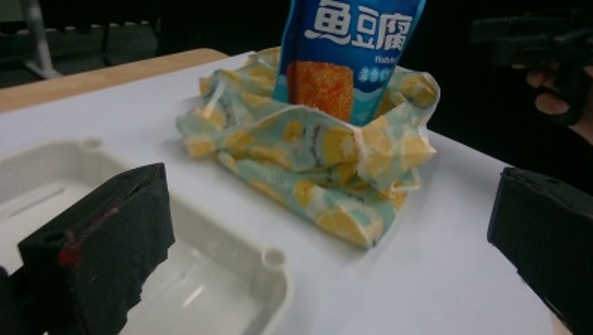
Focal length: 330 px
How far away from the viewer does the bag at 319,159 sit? Maybe 28.8 cm.
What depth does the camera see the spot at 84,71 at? It's about 164.9 cm away.
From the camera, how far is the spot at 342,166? Roughly 28.8 cm.
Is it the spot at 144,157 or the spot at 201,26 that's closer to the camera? The spot at 144,157 is closer.
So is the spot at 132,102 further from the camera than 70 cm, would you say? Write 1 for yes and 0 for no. 0
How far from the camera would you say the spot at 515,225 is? Looks like 7.9 cm.
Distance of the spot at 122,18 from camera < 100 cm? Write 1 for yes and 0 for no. 0
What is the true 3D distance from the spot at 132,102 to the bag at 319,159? Straight line: 23.6 cm.
